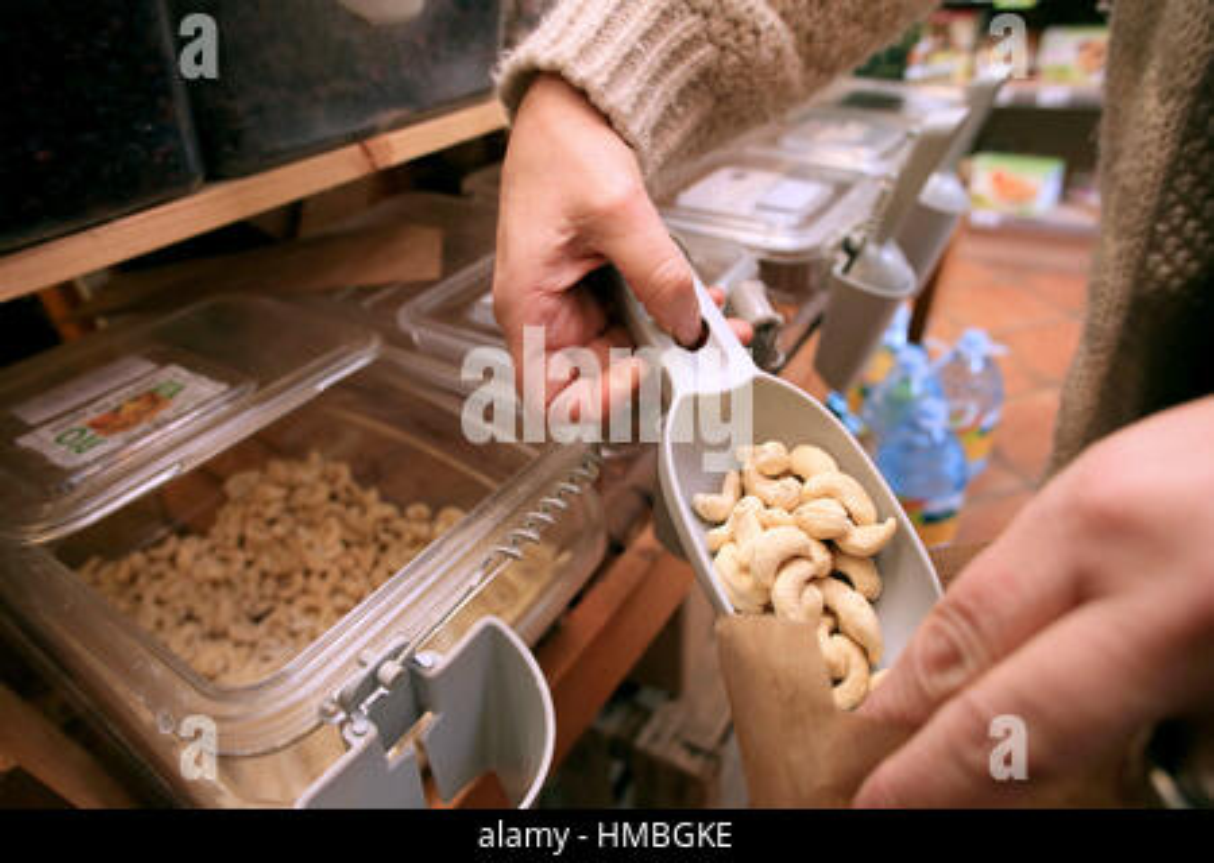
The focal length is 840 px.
Prompt: The pile of cashews at column 802, row 554: how wide?
(a) 40.3 cm (b) 8.3 cm (c) 14.1 cm (d) 23.8 cm
Response: (b) 8.3 cm

